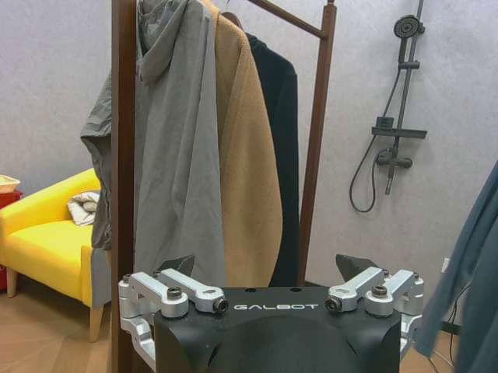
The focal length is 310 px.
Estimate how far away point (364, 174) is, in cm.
187.4
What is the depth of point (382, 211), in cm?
185.9
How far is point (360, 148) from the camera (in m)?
1.870
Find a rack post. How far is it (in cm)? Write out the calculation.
Position in the image: (122, 155)
Edges: (111, 186), (133, 186)
Size in pixels = 133 - 111 = 22 px
Physical size ~ 4.5 cm
Distance = focal length * physical size / size in pixels = 310 * 4.5 / 22 = 63.4 cm
